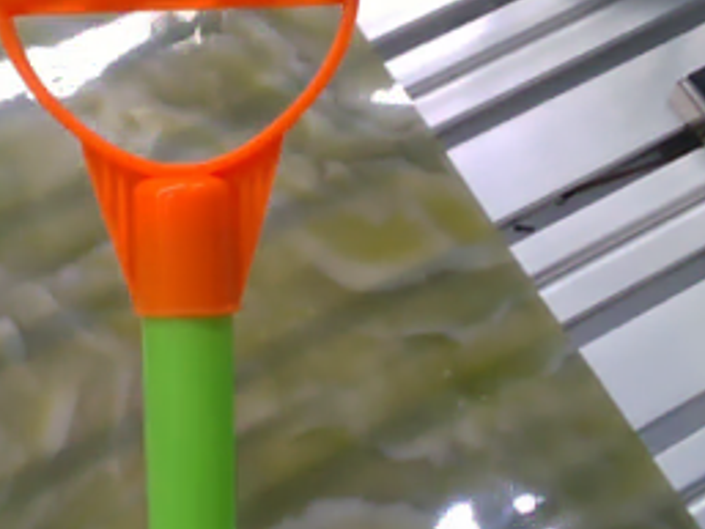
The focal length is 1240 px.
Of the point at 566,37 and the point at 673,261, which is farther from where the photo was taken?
the point at 566,37

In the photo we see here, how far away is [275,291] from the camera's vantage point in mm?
395

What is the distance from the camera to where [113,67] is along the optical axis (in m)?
0.419

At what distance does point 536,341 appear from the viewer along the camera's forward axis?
405 millimetres

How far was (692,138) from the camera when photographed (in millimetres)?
447

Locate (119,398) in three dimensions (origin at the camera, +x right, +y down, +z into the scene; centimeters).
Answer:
(-7.1, 4.1, 37.3)

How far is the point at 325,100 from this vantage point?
0.427 metres

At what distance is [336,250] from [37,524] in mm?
129

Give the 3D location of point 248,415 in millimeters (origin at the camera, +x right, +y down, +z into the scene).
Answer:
(-32, 46, 378)

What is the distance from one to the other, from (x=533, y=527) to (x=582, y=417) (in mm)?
39

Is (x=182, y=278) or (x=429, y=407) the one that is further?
(x=429, y=407)

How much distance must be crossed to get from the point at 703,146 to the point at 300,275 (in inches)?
5.97

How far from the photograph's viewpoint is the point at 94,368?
0.375 m

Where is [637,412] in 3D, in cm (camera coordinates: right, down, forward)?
(8.9, 4.7, 40.3)

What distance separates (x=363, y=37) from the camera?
1.442 ft

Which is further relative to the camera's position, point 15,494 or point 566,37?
point 566,37

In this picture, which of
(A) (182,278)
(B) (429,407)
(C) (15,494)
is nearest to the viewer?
(A) (182,278)

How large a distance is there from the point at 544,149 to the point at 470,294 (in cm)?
6.3

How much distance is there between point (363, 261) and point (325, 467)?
0.070 m

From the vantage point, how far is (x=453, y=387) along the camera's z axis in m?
0.393

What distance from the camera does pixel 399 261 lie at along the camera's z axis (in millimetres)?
407

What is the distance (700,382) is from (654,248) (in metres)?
0.047

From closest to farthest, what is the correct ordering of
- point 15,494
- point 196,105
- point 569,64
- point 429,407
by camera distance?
point 15,494 < point 429,407 < point 196,105 < point 569,64
